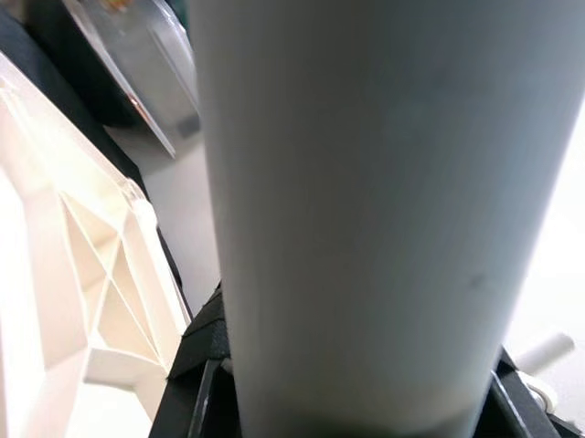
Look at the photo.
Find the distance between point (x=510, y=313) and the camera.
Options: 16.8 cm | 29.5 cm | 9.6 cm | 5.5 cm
5.5 cm
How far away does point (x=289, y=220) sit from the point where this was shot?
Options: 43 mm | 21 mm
43 mm
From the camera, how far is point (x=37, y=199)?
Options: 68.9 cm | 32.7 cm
32.7 cm
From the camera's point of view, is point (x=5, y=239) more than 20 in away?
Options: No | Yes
No
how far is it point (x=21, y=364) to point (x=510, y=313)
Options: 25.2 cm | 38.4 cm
25.2 cm
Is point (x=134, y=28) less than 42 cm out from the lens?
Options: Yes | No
No
